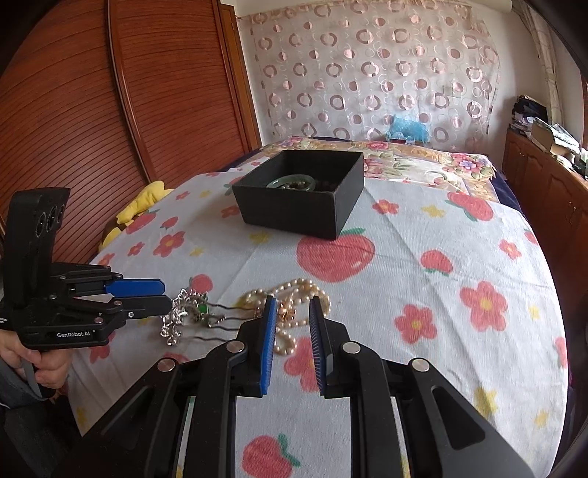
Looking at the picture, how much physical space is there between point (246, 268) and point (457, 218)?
0.864 feet

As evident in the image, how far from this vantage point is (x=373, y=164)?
1.067m

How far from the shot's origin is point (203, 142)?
3.433ft

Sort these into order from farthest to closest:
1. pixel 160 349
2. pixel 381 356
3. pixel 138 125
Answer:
pixel 138 125, pixel 160 349, pixel 381 356

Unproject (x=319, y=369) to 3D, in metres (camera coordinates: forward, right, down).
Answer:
(0.075, 0.010, 0.045)

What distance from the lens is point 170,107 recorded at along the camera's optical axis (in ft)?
2.614

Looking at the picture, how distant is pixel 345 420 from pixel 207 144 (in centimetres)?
127.3

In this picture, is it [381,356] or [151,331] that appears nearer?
[381,356]

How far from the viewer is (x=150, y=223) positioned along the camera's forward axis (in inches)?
14.25

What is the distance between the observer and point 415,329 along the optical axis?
14.7 centimetres

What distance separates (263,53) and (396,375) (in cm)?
250.1

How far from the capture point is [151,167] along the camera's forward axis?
806mm

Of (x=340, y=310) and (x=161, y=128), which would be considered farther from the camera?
(x=161, y=128)

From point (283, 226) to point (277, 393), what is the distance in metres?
0.179

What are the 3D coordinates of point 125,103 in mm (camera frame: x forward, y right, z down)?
(580, -680, -582)

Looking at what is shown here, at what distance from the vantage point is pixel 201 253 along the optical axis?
10.30 inches

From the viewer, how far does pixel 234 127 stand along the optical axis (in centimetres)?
122.5
